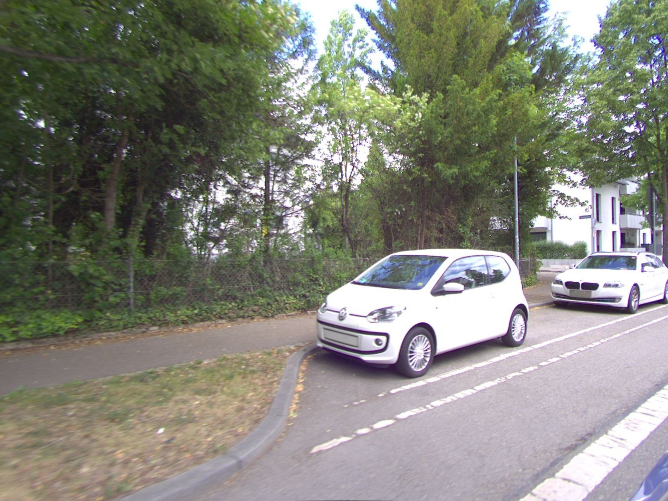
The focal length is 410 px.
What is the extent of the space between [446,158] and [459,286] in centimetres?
562

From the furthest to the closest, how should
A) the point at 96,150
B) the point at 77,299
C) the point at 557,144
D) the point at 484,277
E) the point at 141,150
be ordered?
the point at 557,144 → the point at 96,150 → the point at 141,150 → the point at 77,299 → the point at 484,277

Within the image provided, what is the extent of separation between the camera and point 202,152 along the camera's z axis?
6714mm

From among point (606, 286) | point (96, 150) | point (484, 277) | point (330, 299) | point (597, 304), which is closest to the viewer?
point (330, 299)

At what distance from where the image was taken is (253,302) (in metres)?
7.88

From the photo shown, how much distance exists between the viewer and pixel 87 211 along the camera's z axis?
719cm

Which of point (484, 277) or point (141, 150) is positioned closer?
point (484, 277)

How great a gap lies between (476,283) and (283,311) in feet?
13.1

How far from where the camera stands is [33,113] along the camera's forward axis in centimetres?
510

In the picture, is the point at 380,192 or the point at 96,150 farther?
the point at 380,192

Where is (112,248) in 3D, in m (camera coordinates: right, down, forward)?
(-3.53, -0.03, 6.72)

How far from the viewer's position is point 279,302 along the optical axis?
8229 mm

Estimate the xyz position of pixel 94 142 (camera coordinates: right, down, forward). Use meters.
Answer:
(-4.11, -1.78, 7.24)

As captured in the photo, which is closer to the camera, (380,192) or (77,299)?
(77,299)

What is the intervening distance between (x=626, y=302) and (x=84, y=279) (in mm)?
11025

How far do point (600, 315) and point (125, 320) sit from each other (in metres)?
9.65

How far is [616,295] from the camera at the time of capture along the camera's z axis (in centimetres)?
955

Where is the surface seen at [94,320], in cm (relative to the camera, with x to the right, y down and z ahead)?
(-357, 101, 633)

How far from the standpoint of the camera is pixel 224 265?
759cm

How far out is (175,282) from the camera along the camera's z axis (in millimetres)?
7249

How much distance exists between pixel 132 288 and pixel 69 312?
891 millimetres

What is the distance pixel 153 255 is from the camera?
6925 millimetres

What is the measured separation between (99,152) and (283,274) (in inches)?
159
